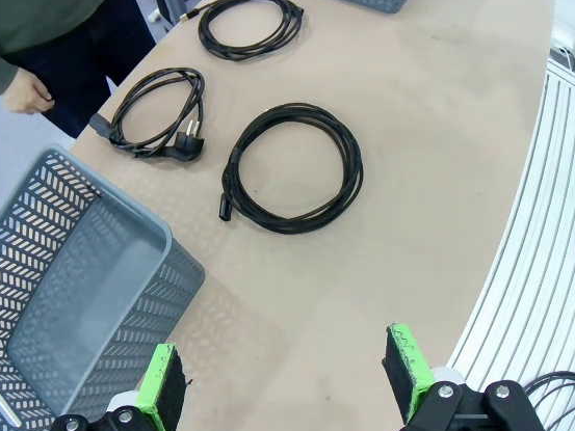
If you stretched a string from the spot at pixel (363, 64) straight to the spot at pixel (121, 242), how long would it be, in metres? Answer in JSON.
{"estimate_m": 0.412}
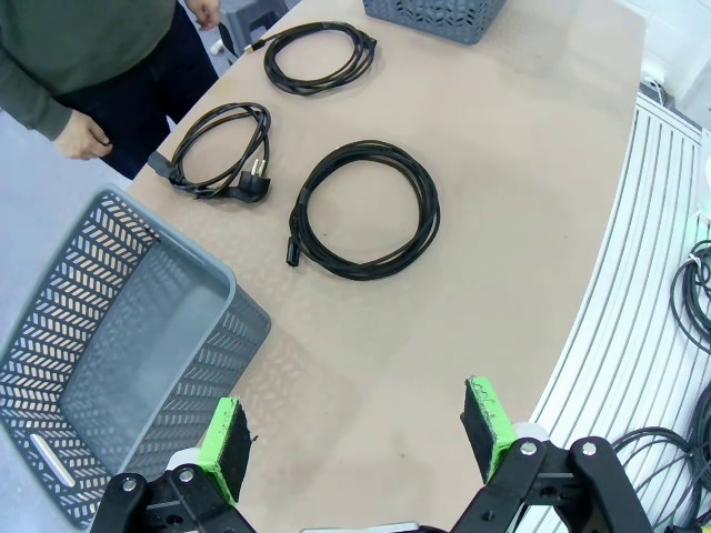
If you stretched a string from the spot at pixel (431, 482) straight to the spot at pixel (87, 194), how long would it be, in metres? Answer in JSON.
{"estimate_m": 1.868}
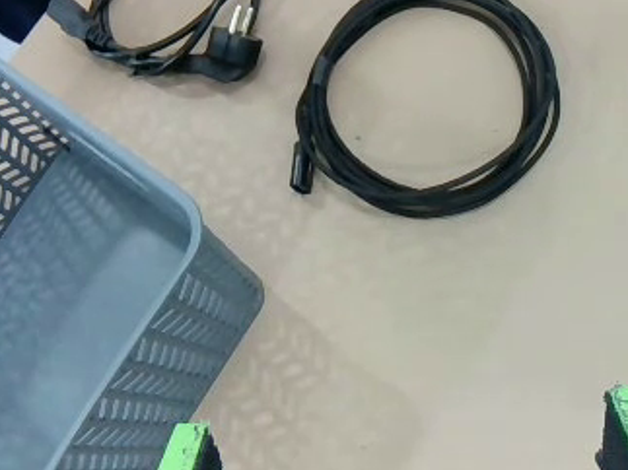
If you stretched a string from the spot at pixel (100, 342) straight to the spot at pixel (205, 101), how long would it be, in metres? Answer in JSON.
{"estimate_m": 0.179}
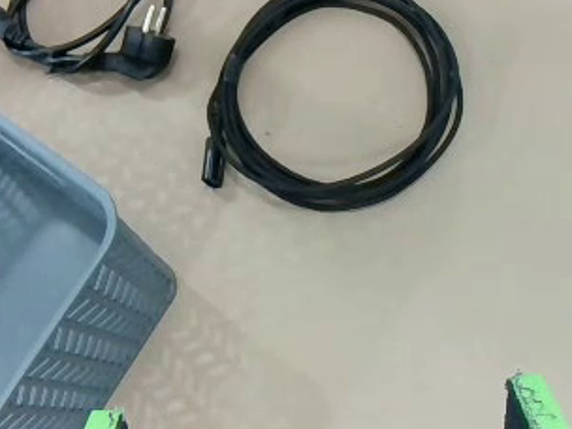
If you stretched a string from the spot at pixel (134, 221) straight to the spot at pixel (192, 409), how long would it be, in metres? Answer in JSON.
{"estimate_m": 0.130}
